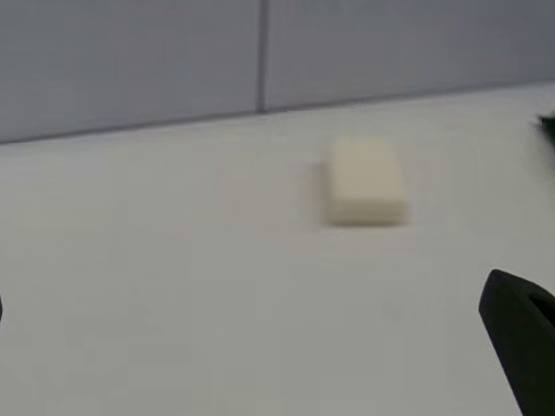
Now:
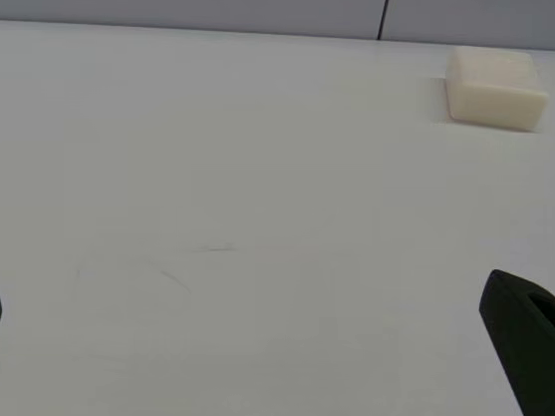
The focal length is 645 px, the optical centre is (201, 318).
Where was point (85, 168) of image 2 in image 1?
[14, 360]
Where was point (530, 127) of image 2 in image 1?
[400, 220]
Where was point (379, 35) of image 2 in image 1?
[258, 107]
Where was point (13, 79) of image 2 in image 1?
out of view
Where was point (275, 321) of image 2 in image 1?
out of view
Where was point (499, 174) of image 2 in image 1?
[374, 289]
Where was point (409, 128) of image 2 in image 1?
[293, 241]
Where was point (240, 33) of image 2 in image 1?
[129, 129]
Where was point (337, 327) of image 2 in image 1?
out of view
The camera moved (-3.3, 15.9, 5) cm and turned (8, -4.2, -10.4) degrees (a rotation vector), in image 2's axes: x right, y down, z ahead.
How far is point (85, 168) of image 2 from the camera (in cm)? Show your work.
In image 1: (14, 360)
Lens distortion: small
Corrected for the turn = (14, 360) rotated by (-8, 4.2, 10.4) degrees = (49, 419)
Disparity in y = 419 - 168 = 251 px
Pixels from centre = 419 - 318 = 101 px
Depth = (focal length * move down - pixels from centre * move ahead) / disparity = (645 * 15.9 - 101 * 5) / 251 = (10255.5 - 505) / 251 = 9750.5 / 251 = 38.8 cm
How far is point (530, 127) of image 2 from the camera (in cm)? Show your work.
In image 1: (400, 220)
Lens distortion: small
Corrected for the turn = (400, 220) rotated by (-8, 4.2, 10.4) degrees = (458, 351)
Disparity in y = 351 - 127 = 224 px
Pixels from centre = 351 - 318 = 33 px
Depth = (focal length * move down - pixels from centre * move ahead) / disparity = (645 * 15.9 - 33 * 5) / 224 = (10255.5 - 165) / 224 = 10090.5 / 224 = 45.0 cm
